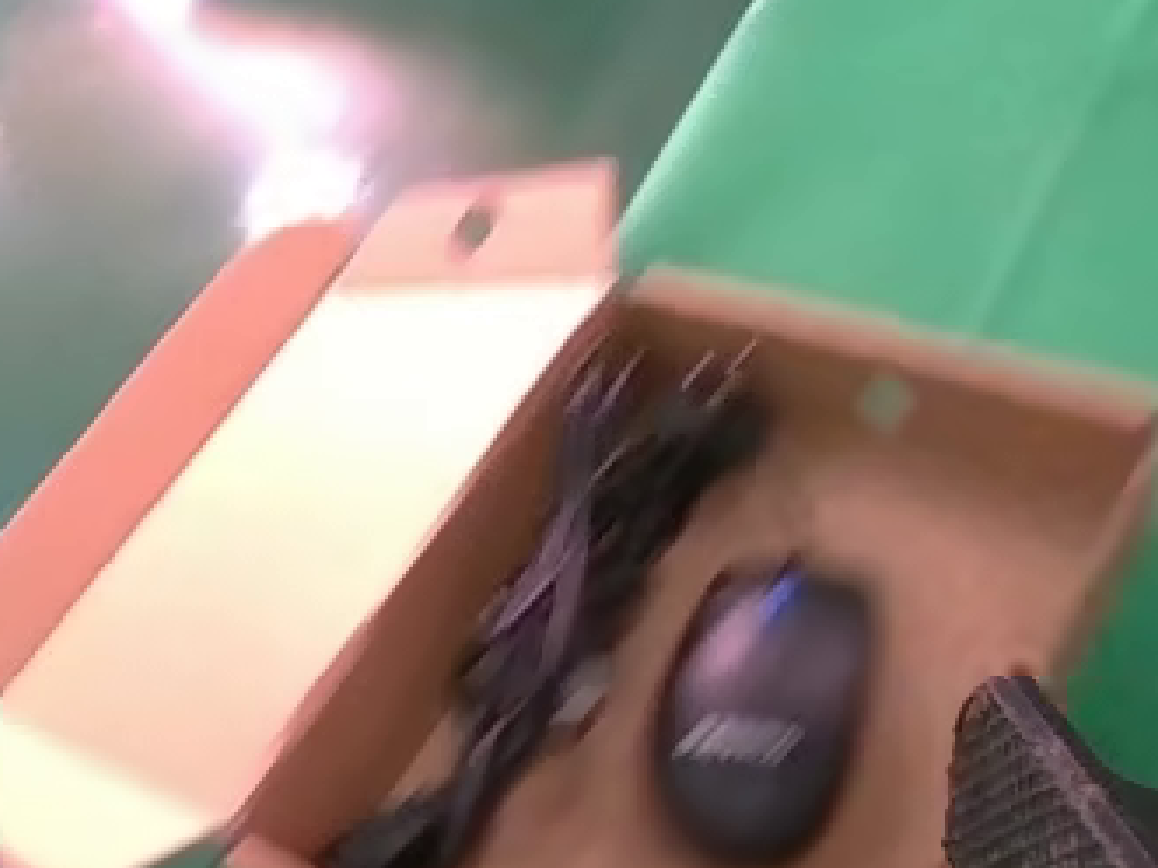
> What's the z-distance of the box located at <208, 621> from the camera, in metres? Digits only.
0.546
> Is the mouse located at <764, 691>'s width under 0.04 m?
no
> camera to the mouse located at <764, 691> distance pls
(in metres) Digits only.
0.427
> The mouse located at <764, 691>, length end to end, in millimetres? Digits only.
90
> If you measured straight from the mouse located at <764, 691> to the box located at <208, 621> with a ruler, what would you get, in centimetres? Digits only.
20.7
